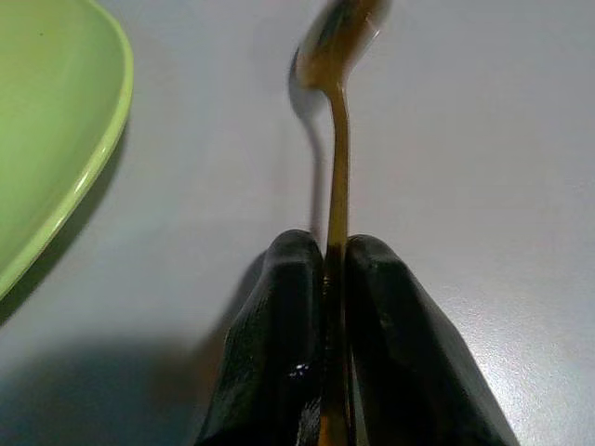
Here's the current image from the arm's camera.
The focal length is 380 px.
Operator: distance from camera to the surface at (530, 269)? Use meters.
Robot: Depth: 0.106 m.
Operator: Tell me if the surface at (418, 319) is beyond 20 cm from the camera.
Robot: No.
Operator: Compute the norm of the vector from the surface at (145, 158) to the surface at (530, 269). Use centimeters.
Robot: Approximately 12.1 cm.
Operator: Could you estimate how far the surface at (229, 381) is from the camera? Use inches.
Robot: About 2.3 in.
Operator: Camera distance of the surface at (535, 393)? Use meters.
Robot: 0.093 m.
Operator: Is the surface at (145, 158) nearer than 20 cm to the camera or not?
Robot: Yes.
